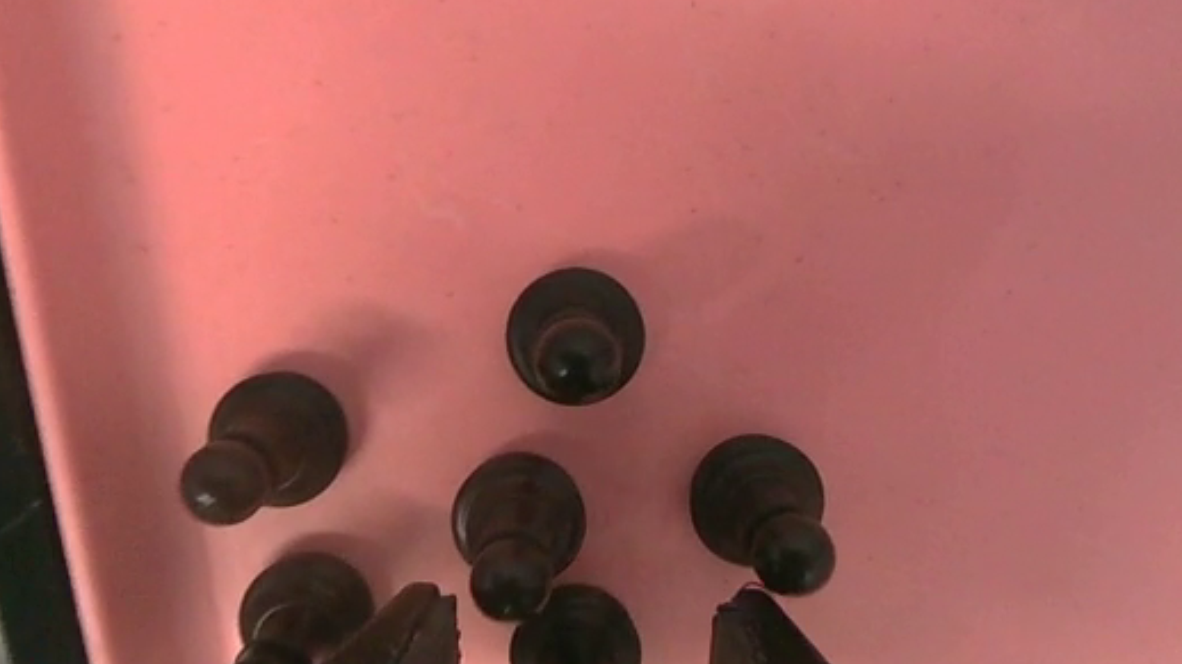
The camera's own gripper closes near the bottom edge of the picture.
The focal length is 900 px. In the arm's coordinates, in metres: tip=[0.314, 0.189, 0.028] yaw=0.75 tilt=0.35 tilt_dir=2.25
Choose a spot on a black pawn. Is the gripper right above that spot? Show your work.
Black pawn: at (756, 500)
Where the gripper would land: (591, 606)
Gap right in the image: about 0.018 m
Gap up in the image: about 0.015 m
Image right, in the arm's axes = (cos(yaw), sin(yaw)) = (cos(0.75), sin(0.75)) = (0.732, 0.682)
Image up, in the arm's axes = (-sin(yaw), cos(yaw)) = (-0.682, 0.732)
Move = gap right * image right + gap up * image up = 0.018 * (0.732, 0.682) + 0.015 * (-0.682, 0.732) = (0.003, 0.023) m
New position = tip + move = (0.314, 0.189) + (0.003, 0.023) = (0.317, 0.212) m
Distance to move = sqrt(0.003^2 + 0.023^2) = 0.023 m
Lined up (within 0.02 m)? 0.023 >= 0.02, so no
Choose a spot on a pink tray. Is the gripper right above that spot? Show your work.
Pink tray: at (913, 78)
Where the gripper would land: (591, 606)
Gap right in the image: about 0.037 m
Gap up in the image: about 0.061 m
Image right, in the arm's axes = (cos(yaw), sin(yaw)) = (cos(0.75), sin(0.75)) = (0.732, 0.682)
Image up, in the arm's axes = (-sin(yaw), cos(yaw)) = (-0.682, 0.732)
Move = gap right * image right + gap up * image up = 0.037 * (0.732, 0.682) + 0.061 * (-0.682, 0.732) = (-0.015, 0.070) m
New position = tip + move = (0.314, 0.189) + (-0.015, 0.070) = (0.299, 0.259) m
Distance to move = sqrt((-0.015)^2 + 0.070^2) = 0.072 m
Lined up (within 0.02 m)? 0.072 >= 0.02, so no
